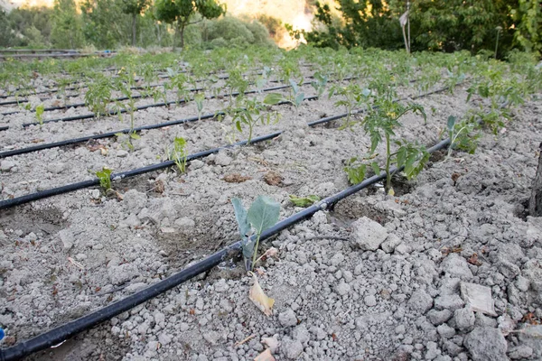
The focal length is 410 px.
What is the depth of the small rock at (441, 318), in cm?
132.0
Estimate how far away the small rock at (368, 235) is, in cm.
169.8
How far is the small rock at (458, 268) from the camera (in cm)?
152.8
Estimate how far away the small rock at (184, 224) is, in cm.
199.1
